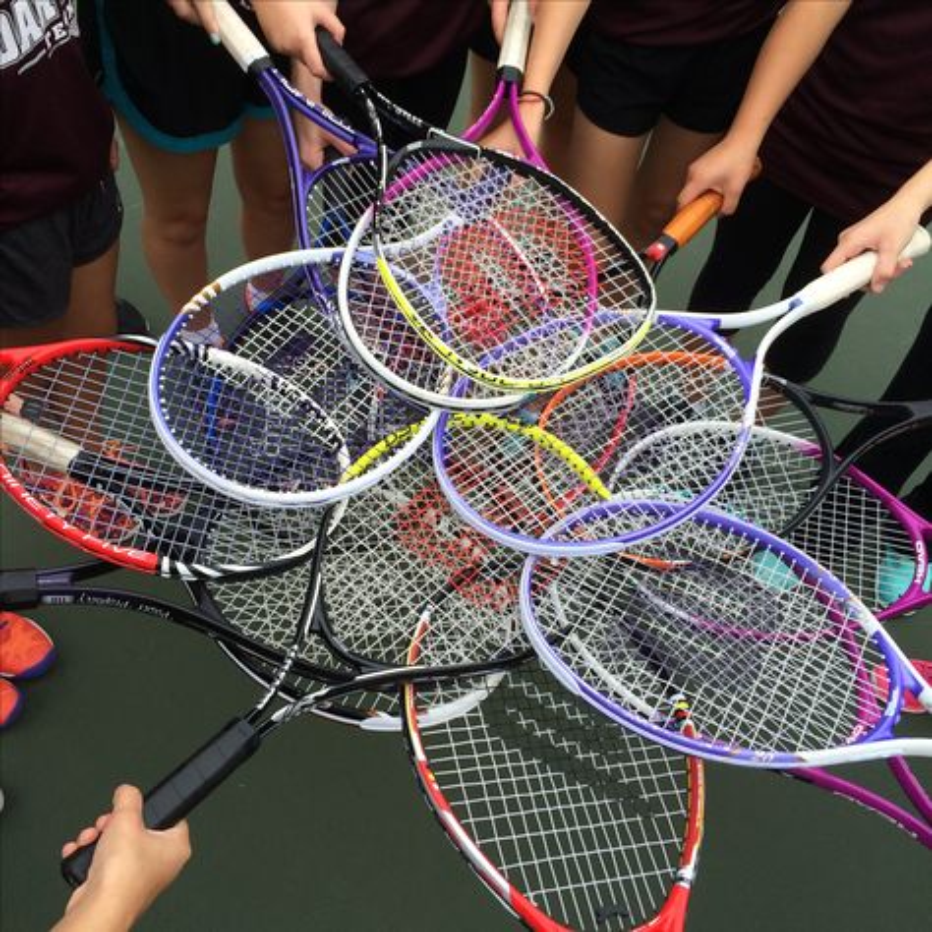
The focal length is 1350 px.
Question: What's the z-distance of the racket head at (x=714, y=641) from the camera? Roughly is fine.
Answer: I'd estimate 112 centimetres.

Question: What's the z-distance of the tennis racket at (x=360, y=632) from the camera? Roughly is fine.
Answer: I'd estimate 111 centimetres.

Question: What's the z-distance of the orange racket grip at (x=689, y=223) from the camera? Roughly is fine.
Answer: I'd estimate 124 centimetres.

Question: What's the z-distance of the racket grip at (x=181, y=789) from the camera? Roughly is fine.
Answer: I'd estimate 97 centimetres.

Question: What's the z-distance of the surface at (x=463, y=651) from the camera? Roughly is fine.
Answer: I'd estimate 109 centimetres.

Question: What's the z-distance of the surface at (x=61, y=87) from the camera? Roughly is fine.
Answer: I'd estimate 114 centimetres.

